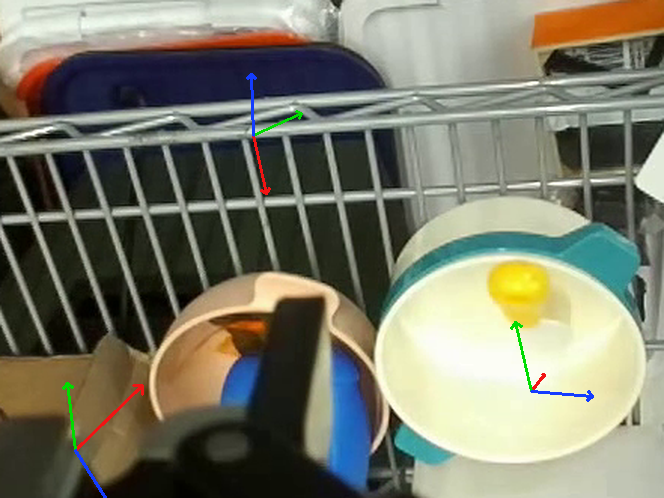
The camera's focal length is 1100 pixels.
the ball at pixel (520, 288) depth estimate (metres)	0.476
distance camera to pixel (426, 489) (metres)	0.580
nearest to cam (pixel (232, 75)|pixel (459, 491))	pixel (459, 491)
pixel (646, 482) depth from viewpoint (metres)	0.550
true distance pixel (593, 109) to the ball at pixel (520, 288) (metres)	0.086
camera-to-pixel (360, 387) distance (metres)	0.541
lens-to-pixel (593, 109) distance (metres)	0.480
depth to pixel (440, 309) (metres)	0.518
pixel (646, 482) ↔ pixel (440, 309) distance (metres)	0.144
